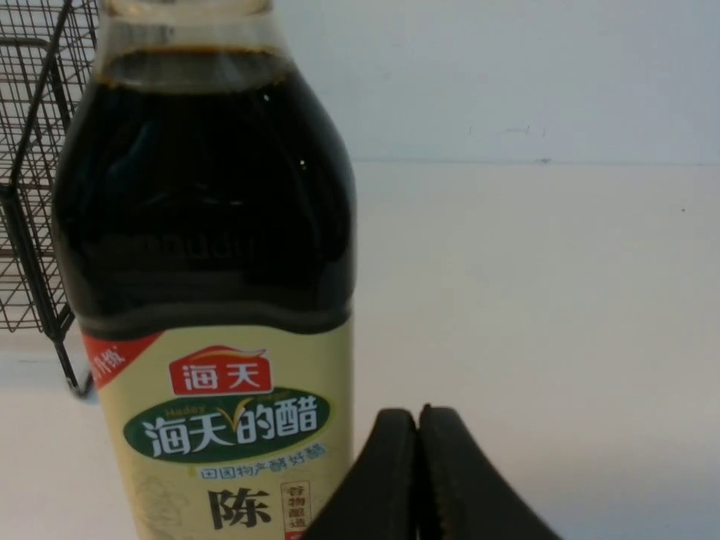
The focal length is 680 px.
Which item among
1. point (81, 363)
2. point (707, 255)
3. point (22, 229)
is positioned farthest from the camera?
point (707, 255)

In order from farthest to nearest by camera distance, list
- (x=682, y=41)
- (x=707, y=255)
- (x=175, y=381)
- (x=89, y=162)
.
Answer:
(x=682, y=41), (x=707, y=255), (x=175, y=381), (x=89, y=162)

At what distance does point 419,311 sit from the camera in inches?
16.59

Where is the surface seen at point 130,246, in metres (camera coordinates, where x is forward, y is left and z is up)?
(0.136, 0.045, 0.005)

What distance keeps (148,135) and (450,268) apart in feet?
1.14

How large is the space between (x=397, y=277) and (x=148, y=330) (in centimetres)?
31.4

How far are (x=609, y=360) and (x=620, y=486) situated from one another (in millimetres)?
89

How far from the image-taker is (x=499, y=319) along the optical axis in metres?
0.41

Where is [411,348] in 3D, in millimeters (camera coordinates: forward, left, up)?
(393, -30, -46)

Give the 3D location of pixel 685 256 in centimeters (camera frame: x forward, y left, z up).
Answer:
(47.0, -22.9, 0.9)

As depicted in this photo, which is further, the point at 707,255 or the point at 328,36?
the point at 328,36

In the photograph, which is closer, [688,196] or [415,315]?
[415,315]

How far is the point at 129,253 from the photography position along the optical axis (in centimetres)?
13.7

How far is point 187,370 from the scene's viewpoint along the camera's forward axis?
6.01 inches

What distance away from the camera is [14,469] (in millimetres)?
326

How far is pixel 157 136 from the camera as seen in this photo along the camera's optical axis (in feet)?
0.43

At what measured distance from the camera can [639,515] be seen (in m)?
0.30

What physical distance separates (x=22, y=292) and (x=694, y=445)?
1.305 ft

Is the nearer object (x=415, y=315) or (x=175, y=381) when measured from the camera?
(x=175, y=381)

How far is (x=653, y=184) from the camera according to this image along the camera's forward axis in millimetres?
560

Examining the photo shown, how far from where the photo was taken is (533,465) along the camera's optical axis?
32.1 centimetres

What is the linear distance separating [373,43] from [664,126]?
25.5cm

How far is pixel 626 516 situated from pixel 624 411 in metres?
0.07
